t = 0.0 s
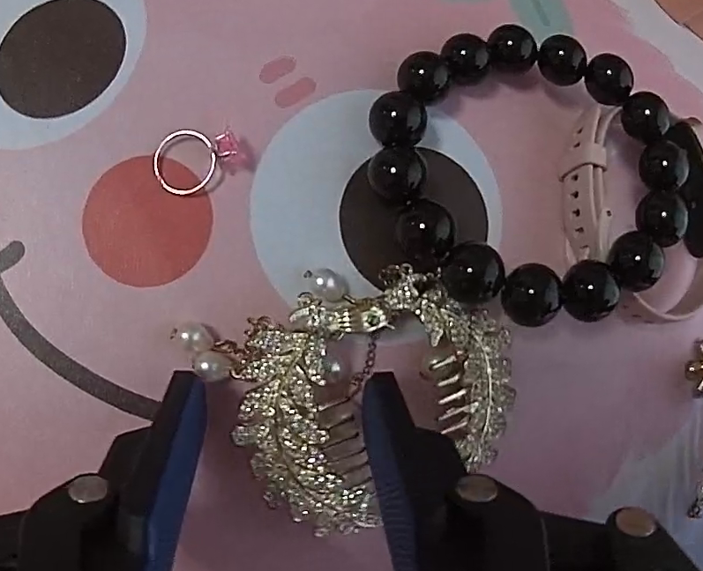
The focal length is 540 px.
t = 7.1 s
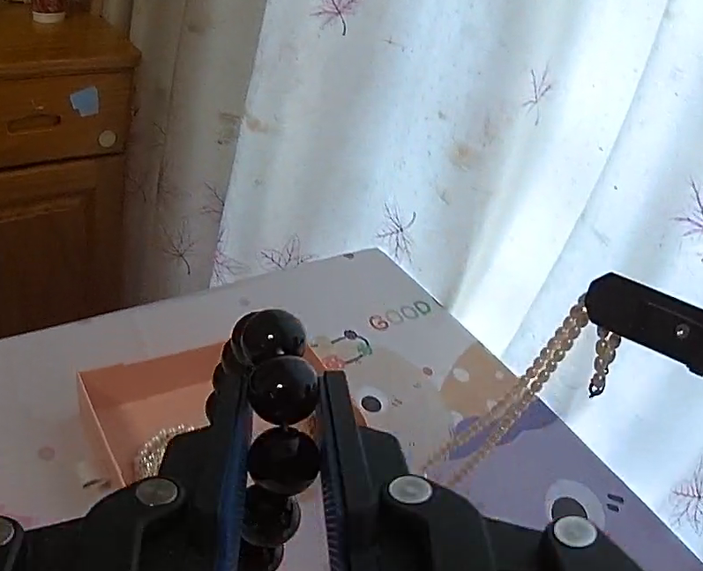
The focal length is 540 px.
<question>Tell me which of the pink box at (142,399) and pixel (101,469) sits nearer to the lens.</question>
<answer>pixel (101,469)</answer>
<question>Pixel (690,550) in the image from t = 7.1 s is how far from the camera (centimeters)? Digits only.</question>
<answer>41.6</answer>
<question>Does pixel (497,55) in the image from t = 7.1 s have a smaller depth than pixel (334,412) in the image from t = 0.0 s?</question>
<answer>no</answer>
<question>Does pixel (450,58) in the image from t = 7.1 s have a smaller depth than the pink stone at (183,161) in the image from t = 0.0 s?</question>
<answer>no</answer>
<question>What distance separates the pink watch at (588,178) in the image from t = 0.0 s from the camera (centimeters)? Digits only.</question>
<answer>13.8</answer>
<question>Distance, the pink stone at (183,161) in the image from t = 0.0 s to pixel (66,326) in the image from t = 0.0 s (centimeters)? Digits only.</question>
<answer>5.3</answer>
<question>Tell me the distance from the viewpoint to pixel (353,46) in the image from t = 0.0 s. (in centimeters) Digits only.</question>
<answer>14.6</answer>
